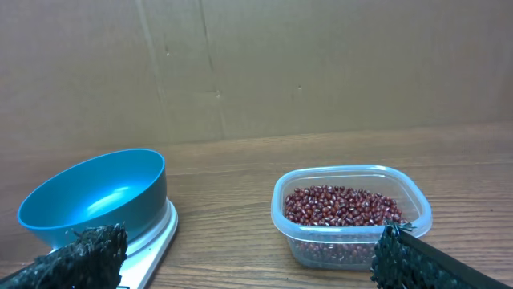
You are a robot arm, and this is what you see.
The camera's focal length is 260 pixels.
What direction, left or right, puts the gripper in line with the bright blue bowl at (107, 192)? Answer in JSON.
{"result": "left"}

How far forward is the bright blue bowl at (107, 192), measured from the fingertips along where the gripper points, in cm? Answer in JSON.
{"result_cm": 25.7}

